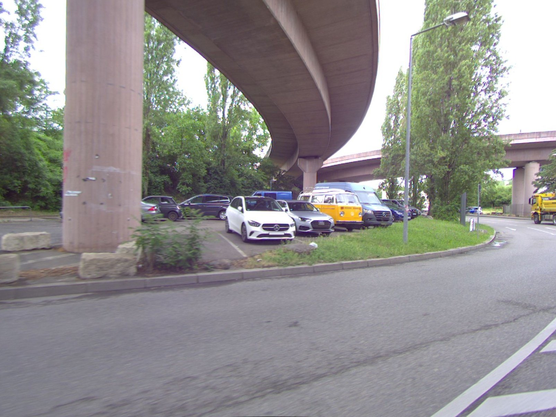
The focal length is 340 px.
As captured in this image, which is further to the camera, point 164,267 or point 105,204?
point 105,204

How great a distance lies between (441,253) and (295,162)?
5000 cm

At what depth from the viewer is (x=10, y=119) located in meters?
20.9

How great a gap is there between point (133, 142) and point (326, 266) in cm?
629

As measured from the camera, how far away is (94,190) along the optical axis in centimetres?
877

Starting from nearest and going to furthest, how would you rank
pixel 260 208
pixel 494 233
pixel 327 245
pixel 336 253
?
1. pixel 336 253
2. pixel 327 245
3. pixel 260 208
4. pixel 494 233

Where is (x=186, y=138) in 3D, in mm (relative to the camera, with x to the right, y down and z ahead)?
(-9203, -6721, 34402)

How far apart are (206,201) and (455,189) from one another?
26662 mm

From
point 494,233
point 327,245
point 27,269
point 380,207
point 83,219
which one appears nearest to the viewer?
point 27,269

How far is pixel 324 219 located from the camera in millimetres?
14079

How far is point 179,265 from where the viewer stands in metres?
7.60

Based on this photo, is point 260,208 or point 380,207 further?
point 380,207

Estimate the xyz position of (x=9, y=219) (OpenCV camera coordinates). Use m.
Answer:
(-12.83, 0.49, 16.19)

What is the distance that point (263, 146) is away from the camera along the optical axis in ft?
223

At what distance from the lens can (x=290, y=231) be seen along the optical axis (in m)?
11.7

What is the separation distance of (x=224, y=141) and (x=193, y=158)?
42.7ft

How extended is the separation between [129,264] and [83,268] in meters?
0.83

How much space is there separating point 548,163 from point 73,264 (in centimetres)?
6227

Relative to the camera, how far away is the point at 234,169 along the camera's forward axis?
42.6 metres

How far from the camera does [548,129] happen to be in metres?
54.3

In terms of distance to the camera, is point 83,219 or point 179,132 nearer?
point 83,219

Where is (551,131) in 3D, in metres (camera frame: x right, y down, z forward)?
(42.87, -11.64, 54.15)

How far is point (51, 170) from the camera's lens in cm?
2435
